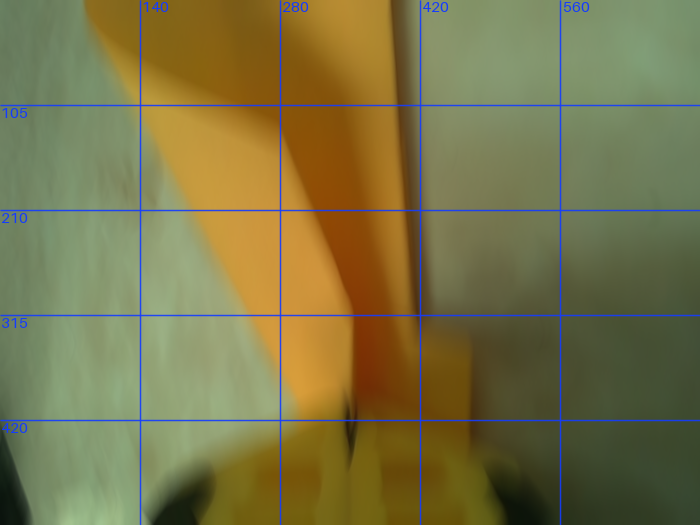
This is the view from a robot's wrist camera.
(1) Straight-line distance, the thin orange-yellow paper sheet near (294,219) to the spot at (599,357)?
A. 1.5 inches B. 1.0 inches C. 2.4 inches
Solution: C. 2.4 inches
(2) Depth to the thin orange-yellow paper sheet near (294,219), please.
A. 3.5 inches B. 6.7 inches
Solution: A. 3.5 inches
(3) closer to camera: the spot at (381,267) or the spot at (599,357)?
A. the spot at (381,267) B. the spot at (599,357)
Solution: B. the spot at (599,357)
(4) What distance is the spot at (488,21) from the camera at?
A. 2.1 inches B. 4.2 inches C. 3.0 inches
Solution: C. 3.0 inches
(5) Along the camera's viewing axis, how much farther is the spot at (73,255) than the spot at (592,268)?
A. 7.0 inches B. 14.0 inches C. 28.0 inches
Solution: A. 7.0 inches
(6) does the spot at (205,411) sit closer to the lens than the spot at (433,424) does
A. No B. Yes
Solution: A. No
